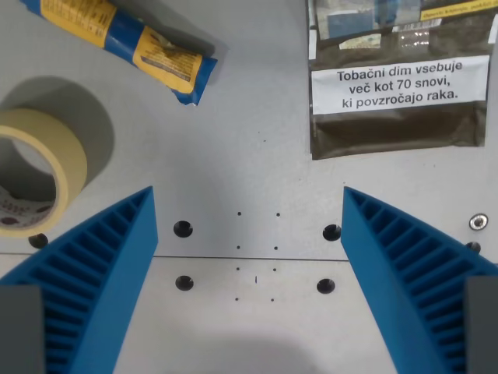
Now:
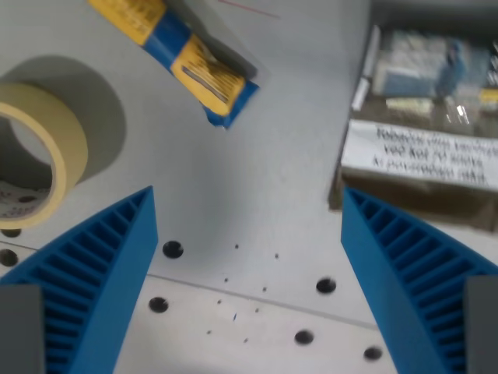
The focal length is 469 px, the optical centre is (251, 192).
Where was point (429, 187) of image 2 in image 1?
[401, 114]
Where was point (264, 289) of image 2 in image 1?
[276, 248]
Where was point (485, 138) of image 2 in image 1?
[444, 55]
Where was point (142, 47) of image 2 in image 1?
[104, 48]
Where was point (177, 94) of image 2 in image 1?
[149, 85]
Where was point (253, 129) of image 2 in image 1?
[225, 101]
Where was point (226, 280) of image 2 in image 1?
[238, 247]
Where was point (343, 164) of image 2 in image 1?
[315, 113]
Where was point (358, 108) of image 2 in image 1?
[314, 58]
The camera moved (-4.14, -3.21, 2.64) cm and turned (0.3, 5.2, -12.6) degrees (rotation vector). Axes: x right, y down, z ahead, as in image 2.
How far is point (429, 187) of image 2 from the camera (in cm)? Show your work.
Same point in image 1: (401, 114)
Lens distortion: small
Without the rotation = (401, 114) rotated by (-0.3, -5.2, 12.6) degrees = (368, 148)
Shift in x = 368 - 429 = -61 px
Pixels from centre = 368 - 251 = 117 px
Depth = (focal length · move right - pixels from centre · move ahead) / shift = (469 · (-4.14) - 117 · 2.64) / (-61) = (-1941.66 - 308.88) / (-61) = -2250.54 / (-61) = 36.9 cm
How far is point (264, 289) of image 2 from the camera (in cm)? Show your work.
Same point in image 1: (276, 248)
Lens distortion: small
Without the rotation = (276, 248) rotated by (-0.3, -5.2, 12.6) degrees = (221, 250)
Shift in x = 221 - 264 = -43 px
Pixels from centre = 221 - 251 = -30 px
Depth = (focal length · move right - pixels from centre · move ahead) / shift = (469 · (-4.14) - (-30) · 2.64) / (-43) = (-1941.66 - (-79.2)) / (-43) = -1862.46 / (-43) = 43.3 cm
